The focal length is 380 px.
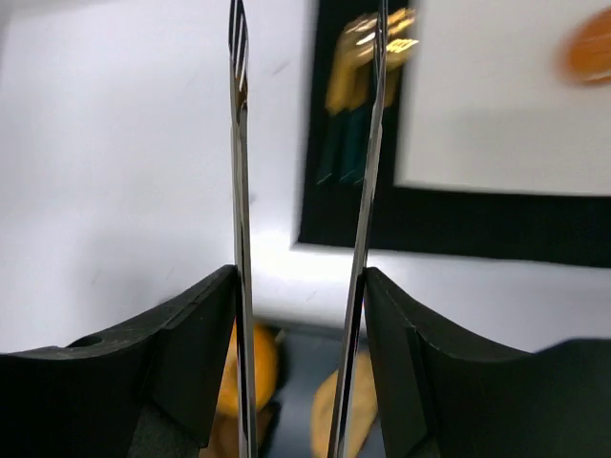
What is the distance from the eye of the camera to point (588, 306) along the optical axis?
328 mm

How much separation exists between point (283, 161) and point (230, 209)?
0.09 metres

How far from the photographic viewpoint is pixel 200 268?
479 mm

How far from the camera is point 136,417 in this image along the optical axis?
0.07 metres

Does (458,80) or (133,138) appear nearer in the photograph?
(458,80)

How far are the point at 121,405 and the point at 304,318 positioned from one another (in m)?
0.37

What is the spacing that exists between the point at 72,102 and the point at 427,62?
0.55m

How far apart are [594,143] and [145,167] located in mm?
527

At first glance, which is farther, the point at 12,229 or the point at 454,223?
the point at 12,229

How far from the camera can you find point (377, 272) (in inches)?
5.34

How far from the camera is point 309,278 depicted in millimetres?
425

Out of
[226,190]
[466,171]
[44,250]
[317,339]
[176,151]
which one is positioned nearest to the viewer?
[466,171]

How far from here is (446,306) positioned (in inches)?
14.58

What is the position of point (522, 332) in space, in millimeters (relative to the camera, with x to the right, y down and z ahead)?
(194, 99, 345)

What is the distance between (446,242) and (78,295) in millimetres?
519

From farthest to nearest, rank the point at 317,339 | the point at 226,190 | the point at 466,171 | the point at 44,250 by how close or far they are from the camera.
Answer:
the point at 44,250 > the point at 226,190 > the point at 317,339 > the point at 466,171

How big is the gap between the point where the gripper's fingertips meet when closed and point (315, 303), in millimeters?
279

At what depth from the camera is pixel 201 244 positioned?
1.580 ft

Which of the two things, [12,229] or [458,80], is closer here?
[458,80]

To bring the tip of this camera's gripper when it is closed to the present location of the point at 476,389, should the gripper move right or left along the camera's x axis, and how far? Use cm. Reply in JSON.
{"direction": "right", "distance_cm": 2.7}

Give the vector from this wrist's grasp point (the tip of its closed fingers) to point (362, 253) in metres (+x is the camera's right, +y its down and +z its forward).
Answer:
(0.026, -0.008, 0.011)

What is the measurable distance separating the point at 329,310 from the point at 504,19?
34.5cm

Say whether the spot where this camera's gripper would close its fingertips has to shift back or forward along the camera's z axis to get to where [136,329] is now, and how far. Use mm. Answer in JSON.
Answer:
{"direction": "back", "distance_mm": 65}

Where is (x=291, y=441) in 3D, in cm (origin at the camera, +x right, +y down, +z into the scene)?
(-2.5, 23.8, 41.1)

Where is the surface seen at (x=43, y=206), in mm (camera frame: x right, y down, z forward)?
(-436, -32, 597)

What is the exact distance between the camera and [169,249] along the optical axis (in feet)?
1.64

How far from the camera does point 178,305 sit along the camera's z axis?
100 mm
